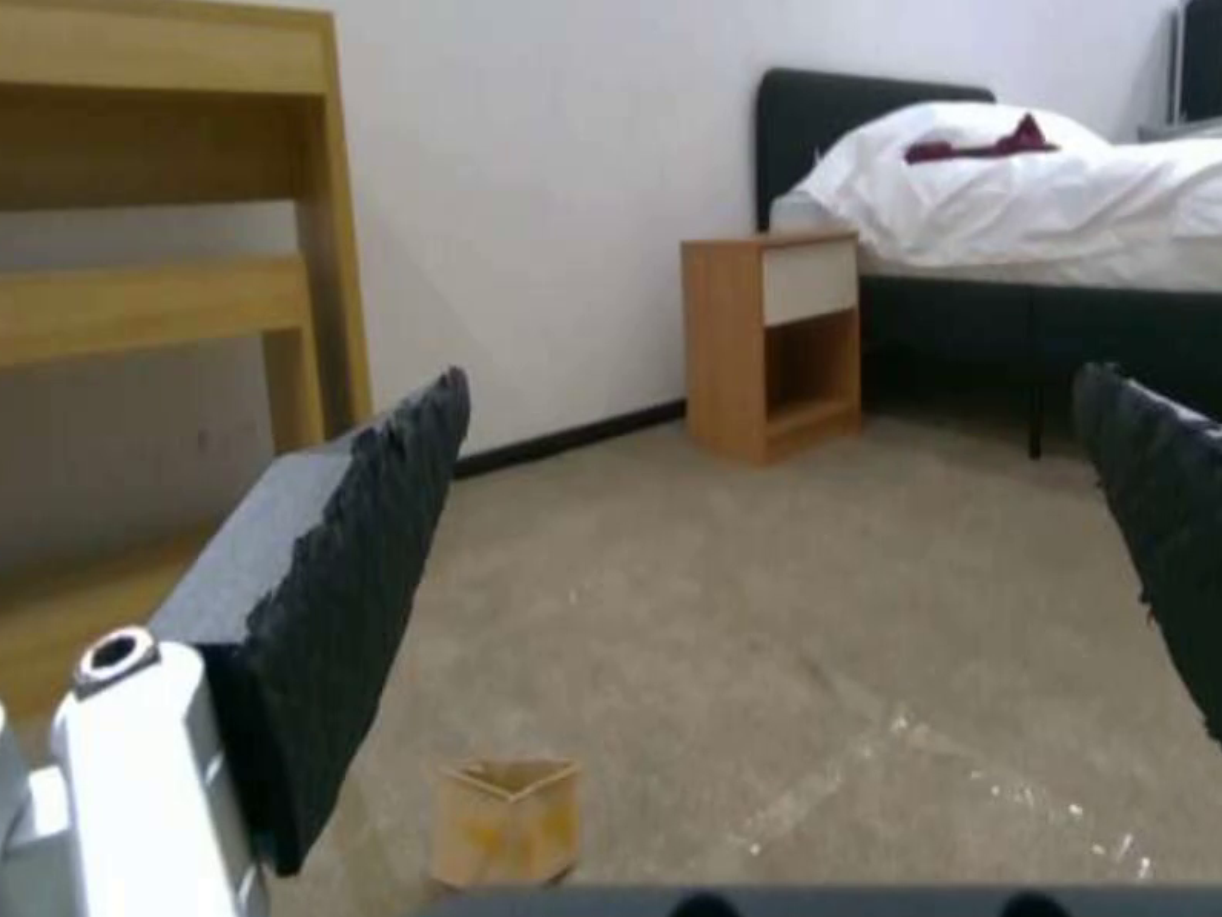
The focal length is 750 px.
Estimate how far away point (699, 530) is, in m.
1.604
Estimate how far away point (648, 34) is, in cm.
224.4
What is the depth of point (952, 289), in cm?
201.6
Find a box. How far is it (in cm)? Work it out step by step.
Location: (505, 819)
Opposite edges: (435, 824), (581, 824)
Apparent size = 581 - 435 = 146 px
Real size ≈ 14.9 cm
Depth = focal length * real size / apparent size = 750 * 14.9 / 146 = 76.5 cm
